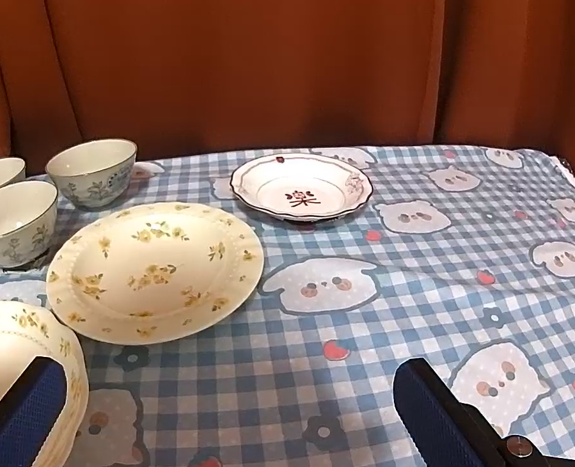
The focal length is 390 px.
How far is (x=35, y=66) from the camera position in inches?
17.79

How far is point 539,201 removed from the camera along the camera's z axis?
1.853 feet

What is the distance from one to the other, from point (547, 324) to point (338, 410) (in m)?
0.25

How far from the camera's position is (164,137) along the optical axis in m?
0.60

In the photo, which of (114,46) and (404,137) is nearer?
(114,46)

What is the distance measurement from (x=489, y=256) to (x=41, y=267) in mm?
522

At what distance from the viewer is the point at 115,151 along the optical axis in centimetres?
50.7

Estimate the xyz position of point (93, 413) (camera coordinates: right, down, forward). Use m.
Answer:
(-0.139, 0.133, 0.242)

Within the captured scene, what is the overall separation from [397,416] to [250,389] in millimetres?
113

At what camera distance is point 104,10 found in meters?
0.45

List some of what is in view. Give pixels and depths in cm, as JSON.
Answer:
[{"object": "big rust-orange pleated curtain", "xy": [233, 2], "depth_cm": 49.2}]

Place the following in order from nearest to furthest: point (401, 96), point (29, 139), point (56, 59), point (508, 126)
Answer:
point (56, 59) → point (29, 139) → point (401, 96) → point (508, 126)

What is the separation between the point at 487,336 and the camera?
0.33 m

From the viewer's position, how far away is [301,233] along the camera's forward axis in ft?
1.49

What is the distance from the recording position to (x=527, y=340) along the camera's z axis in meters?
0.32

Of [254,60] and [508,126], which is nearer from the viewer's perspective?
[254,60]

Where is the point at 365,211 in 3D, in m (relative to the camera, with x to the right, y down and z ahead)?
(0.101, -0.029, 0.503)

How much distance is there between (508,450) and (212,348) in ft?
0.88
